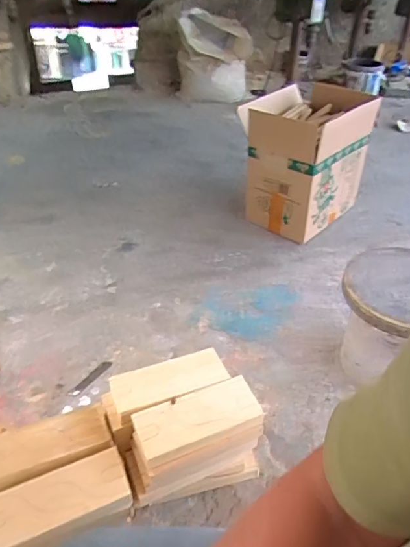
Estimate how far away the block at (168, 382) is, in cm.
68.3
